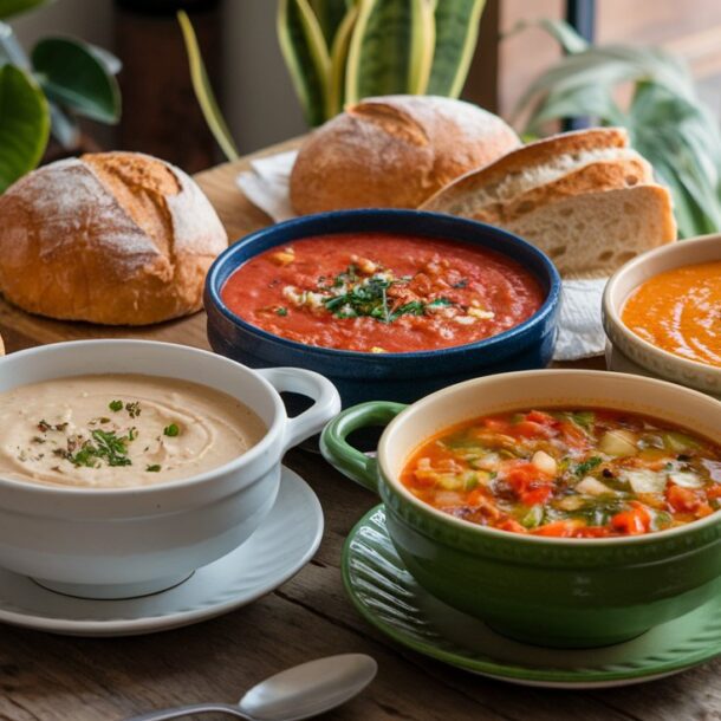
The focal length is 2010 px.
the blue ceramic bowl located at 385,365 vs the round loaf of bread located at 395,153 (larger) ... blue ceramic bowl
viewer distance to the round loaf of bread located at 395,153 (mm) ... 1172
